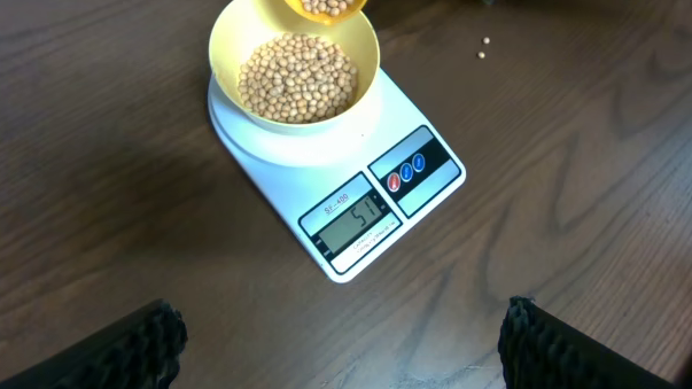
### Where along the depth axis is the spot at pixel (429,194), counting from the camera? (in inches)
Roughly 12.4 inches from the viewpoint.

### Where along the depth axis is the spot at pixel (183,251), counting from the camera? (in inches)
Roughly 11.4 inches from the viewpoint.

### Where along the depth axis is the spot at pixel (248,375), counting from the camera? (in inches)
Roughly 10.6 inches from the viewpoint.

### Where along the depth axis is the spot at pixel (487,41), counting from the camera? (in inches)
Roughly 15.2 inches from the viewpoint.

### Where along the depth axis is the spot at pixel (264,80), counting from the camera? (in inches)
Roughly 11.3 inches from the viewpoint.

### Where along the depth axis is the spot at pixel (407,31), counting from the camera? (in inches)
Roughly 15.0 inches from the viewpoint.

